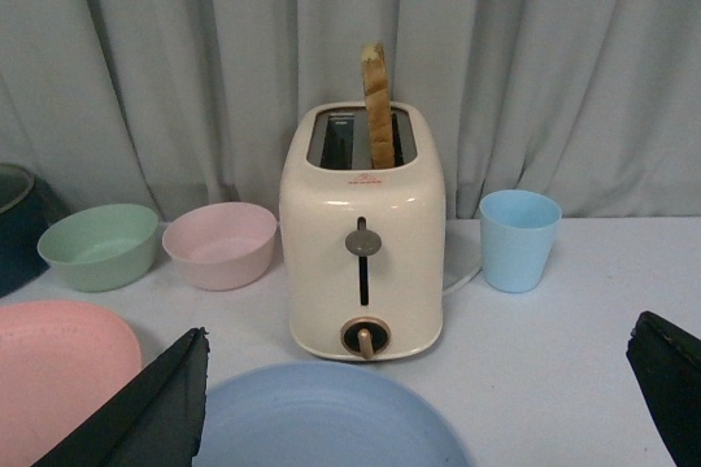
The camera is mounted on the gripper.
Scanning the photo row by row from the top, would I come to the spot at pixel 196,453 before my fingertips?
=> No.
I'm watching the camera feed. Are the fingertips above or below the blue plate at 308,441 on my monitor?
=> The fingertips appear above the blue plate at 308,441 in the camera image.
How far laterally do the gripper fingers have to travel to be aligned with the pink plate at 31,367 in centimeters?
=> Compared with the fingertips, the pink plate at 31,367 sits off to the side by 28.0 cm left.
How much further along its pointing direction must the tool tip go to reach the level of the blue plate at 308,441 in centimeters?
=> The approach depth from the fingertips to the blue plate at 308,441 is about 15.8 cm.
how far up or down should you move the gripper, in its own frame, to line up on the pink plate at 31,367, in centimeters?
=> The gripper's vertical error to the pink plate at 31,367, expressed in its own frame, is 25.5 cm down.
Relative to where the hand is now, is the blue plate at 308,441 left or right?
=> The side of the gripper that the blue plate at 308,441 is on is the left.
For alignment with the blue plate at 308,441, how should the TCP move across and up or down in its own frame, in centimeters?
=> The sideways and vertical offset from the gripper's axis to the blue plate at 308,441 is 4.2 cm left and 25.0 cm down.
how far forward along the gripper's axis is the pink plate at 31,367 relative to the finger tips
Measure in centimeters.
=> Along where the gripper points, the separation between its tips and the pink plate at 31,367 is 23.0 cm.
